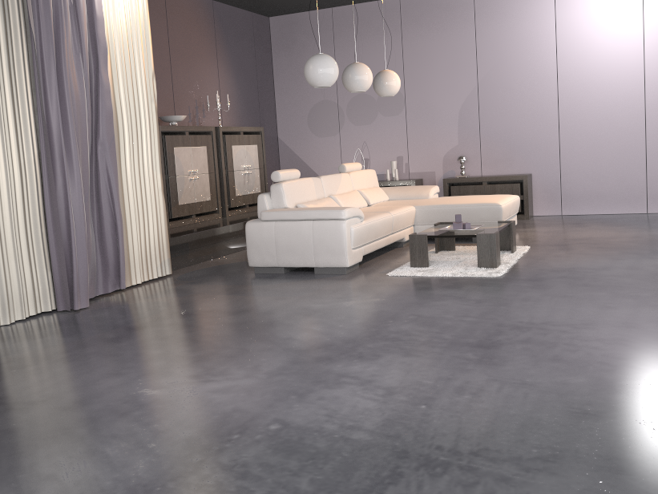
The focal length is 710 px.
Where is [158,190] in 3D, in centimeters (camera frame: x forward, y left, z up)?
(613, 147, 49)

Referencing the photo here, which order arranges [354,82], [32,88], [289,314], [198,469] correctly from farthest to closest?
[354,82] → [32,88] → [289,314] → [198,469]

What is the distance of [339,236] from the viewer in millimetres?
5671

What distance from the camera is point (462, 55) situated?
9218 millimetres

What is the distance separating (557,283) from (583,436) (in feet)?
8.56

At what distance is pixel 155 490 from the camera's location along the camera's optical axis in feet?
7.16

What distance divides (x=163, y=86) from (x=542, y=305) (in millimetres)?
5399

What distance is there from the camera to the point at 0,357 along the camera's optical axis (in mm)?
3876

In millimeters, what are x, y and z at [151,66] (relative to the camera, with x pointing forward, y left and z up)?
(6013, 1514, 1532)

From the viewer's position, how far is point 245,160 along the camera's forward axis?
8858mm

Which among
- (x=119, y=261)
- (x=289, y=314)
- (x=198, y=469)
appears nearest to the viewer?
(x=198, y=469)

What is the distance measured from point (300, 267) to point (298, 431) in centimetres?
371

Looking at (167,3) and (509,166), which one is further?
(509,166)

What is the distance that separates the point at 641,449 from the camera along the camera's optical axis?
87.7 inches

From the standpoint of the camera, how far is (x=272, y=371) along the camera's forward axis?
329 cm

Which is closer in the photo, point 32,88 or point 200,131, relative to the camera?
point 32,88

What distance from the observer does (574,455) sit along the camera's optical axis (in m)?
2.22

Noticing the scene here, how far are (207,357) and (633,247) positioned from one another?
4.16 meters

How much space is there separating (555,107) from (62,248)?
638cm

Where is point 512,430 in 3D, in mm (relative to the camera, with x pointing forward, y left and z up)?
(2444, -628, -626)

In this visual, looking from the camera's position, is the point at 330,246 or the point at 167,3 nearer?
the point at 330,246

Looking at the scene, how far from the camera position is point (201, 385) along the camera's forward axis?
316cm

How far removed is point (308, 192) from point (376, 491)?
4617mm
